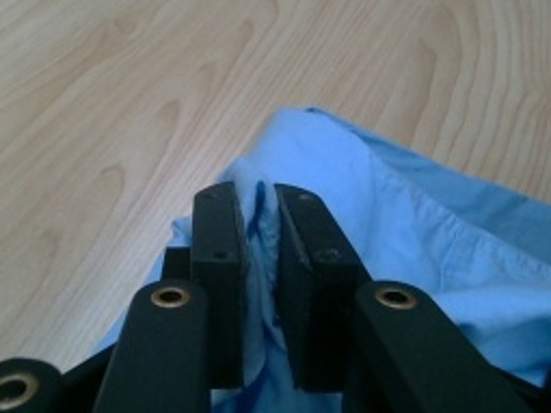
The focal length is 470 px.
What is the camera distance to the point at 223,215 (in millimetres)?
96

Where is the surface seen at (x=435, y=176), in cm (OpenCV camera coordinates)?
(7.2, -1.4, 22.5)

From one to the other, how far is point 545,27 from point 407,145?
0.17 meters

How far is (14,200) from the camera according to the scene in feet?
0.61

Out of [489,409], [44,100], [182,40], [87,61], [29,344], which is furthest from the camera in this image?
[182,40]

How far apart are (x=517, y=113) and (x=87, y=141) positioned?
22.9cm

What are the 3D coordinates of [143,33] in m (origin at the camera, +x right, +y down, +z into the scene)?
(-0.077, -0.101, 0.263)

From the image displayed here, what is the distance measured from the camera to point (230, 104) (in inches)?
9.49

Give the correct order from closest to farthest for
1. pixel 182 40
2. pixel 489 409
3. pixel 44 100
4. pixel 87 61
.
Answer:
1. pixel 489 409
2. pixel 44 100
3. pixel 87 61
4. pixel 182 40

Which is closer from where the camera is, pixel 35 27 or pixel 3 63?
pixel 3 63

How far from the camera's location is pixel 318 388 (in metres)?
0.09

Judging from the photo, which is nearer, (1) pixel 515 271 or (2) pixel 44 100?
(1) pixel 515 271

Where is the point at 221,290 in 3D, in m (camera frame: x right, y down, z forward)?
(-0.009, 0.014, 0.079)

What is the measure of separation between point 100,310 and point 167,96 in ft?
0.39

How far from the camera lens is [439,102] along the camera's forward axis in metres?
0.27

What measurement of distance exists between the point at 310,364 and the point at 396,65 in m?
0.24

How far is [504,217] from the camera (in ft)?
0.72

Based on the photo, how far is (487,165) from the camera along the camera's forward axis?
248mm

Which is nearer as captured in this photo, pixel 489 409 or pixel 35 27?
pixel 489 409

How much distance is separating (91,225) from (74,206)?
1.3 centimetres

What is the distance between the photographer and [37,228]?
0.18m

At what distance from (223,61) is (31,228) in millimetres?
139

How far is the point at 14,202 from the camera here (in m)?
0.19
